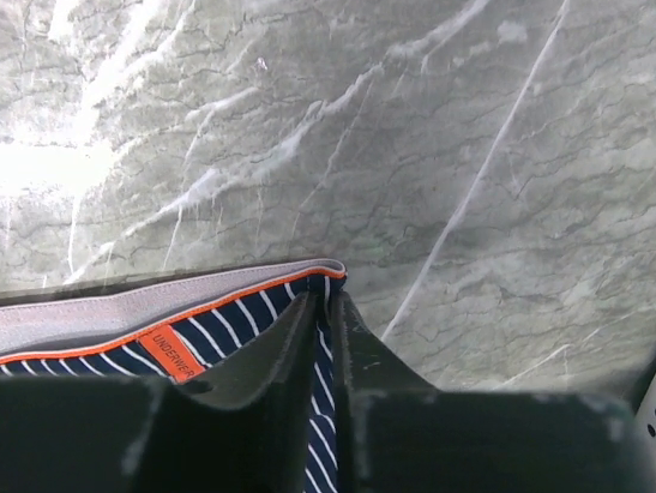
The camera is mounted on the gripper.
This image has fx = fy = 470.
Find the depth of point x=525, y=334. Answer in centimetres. 18.6cm.
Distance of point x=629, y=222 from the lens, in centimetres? 16.5cm.
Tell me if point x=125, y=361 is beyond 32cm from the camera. No.
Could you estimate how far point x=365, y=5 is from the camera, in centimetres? 11.1cm.
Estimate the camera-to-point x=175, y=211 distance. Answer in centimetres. 13.0cm.
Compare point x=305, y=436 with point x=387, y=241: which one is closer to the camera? Point x=305, y=436.
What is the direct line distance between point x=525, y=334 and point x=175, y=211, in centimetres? 14.1cm.
